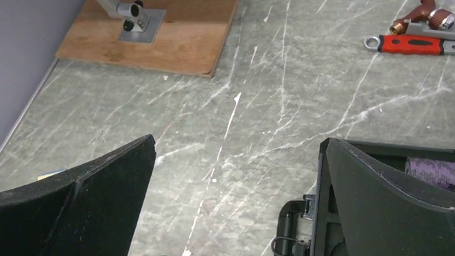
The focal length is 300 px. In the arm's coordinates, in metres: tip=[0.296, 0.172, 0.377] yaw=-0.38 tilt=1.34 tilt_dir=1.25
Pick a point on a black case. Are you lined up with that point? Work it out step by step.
Black case: at (323, 251)
Where the gripper would land if lowered straight down: (303, 216)
Error right in the image ≈ 0.024 m
Error up in the image ≈ -0.046 m
Image right, in the arm's axes = (cos(yaw), sin(yaw)) = (cos(-0.38), sin(-0.38)) = (0.929, -0.371)
Image up, in the arm's axes = (-sin(yaw), cos(yaw)) = (0.371, 0.929)
Move = error right * image right + error up * image up = 0.024 * (0.929, -0.371) + (-0.046) * (0.371, 0.929) = (0.005, -0.052) m
Target = tip + move = (0.296, 0.172) + (0.005, -0.052) = (0.301, 0.120) m
Distance to move = sqrt(0.005^2 + (-0.052)^2) = 0.052 m
Lined up (within 0.02 m)? 0.052 >= 0.02, so no
